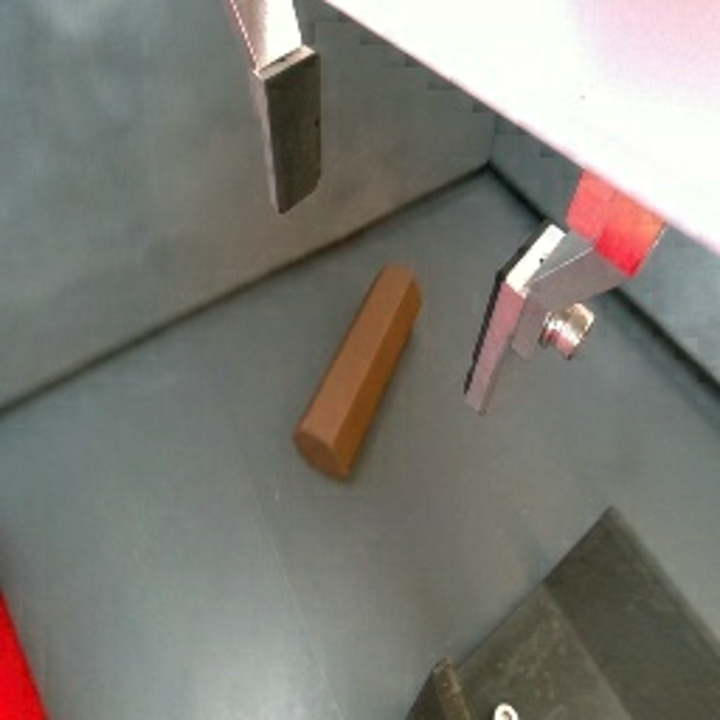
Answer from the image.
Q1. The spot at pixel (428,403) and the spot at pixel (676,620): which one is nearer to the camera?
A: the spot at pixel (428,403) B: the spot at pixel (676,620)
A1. B: the spot at pixel (676,620)

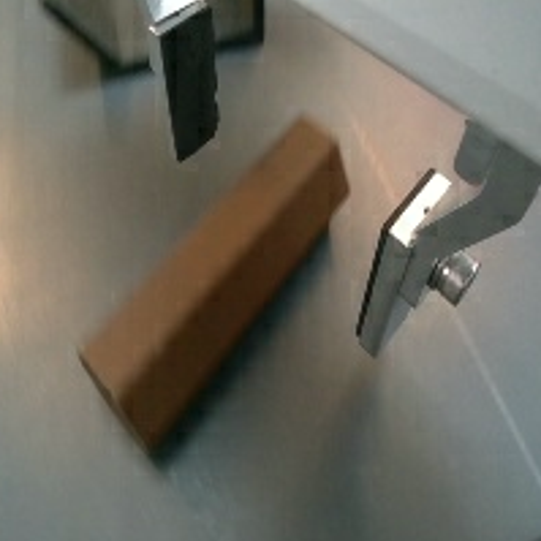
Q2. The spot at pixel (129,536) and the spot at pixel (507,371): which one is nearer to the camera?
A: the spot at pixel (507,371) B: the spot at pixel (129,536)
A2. B: the spot at pixel (129,536)

